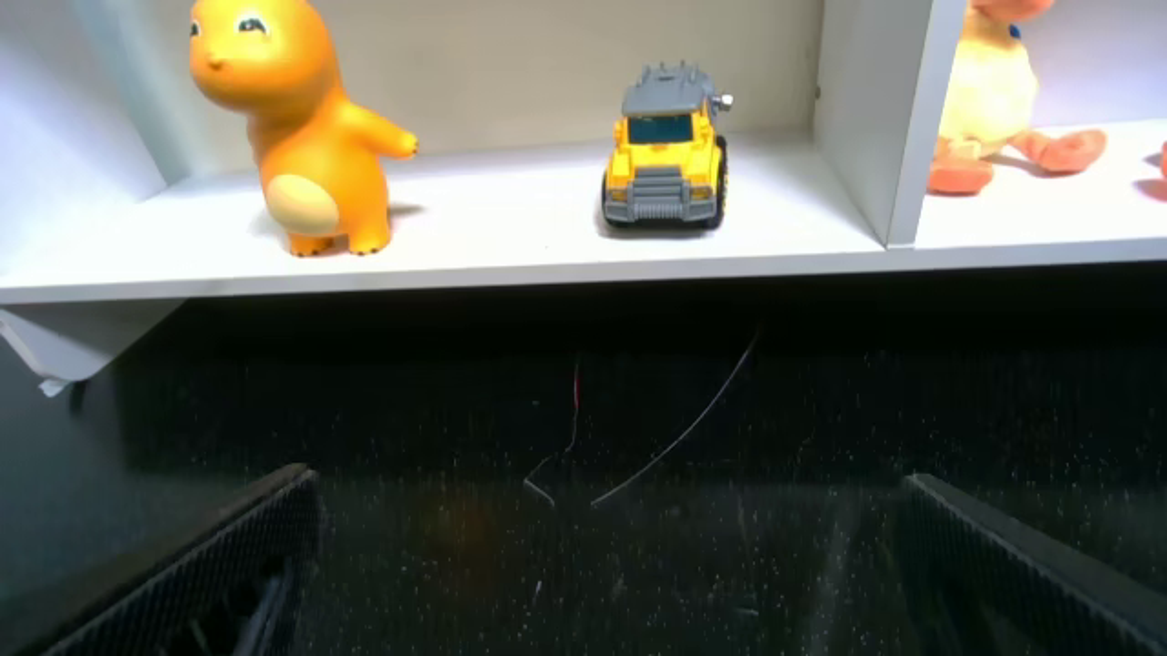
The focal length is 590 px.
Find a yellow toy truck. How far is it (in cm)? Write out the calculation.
Position in the image: (662, 190)
Edges: (662, 224), (672, 68)
Span in the image = √((672 - 662)² + (224 - 68)²) = 156 px
Physical span ≈ 8.1 cm
Distance from the camera = focal length · physical span / span in the image = 590 · 8.1 / 156 = 30.6 cm
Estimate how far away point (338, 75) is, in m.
0.310
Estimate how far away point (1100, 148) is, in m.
0.306
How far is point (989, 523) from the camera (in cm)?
7.7
